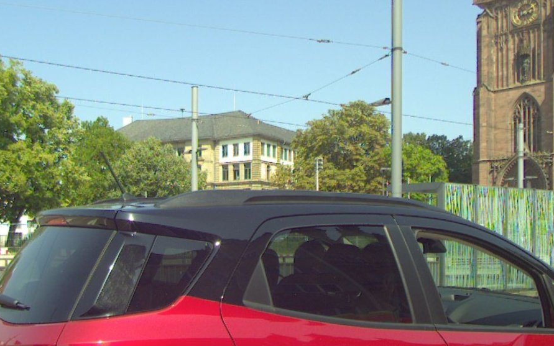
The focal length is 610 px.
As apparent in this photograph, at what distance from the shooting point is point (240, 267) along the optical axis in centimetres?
210

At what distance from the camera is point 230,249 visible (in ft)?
6.77

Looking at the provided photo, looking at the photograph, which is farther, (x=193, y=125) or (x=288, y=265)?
(x=193, y=125)

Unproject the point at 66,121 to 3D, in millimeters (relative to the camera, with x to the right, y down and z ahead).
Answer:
(-23323, -5542, 66126)

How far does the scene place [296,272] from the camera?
138 inches

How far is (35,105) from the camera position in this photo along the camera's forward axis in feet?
199

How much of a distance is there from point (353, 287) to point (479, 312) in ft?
2.61

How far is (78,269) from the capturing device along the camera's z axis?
1856 mm

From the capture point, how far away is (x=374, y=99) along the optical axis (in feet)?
51.6

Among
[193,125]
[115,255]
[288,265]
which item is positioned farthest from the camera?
[193,125]

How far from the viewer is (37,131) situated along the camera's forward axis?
64.4 metres

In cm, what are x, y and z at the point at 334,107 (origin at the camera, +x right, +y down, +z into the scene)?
(707, -791, 8113)

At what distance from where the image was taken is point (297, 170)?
7878 centimetres

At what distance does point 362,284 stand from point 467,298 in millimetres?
956

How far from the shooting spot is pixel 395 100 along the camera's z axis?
50.4ft

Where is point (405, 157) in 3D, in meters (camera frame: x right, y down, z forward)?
(15.28, -1.66, 76.90)

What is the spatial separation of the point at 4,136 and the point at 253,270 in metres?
63.1

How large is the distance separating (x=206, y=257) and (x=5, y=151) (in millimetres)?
60147

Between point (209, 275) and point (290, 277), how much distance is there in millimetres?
1322

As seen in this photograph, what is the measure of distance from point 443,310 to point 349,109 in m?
79.2

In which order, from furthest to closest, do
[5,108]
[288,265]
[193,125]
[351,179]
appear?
[351,179] → [5,108] → [193,125] → [288,265]

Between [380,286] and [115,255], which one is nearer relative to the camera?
[115,255]

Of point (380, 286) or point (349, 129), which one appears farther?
point (349, 129)
